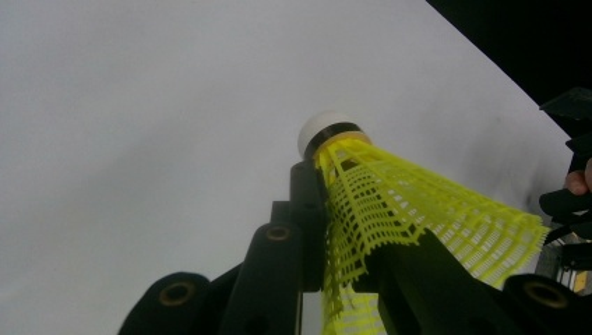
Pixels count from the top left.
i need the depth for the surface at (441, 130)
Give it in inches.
13.0 inches

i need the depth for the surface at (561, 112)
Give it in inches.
9.3 inches

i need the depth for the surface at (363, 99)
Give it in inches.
12.2 inches

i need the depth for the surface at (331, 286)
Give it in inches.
3.1 inches

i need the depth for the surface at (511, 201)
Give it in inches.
12.9 inches

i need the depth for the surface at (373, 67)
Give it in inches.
13.0 inches

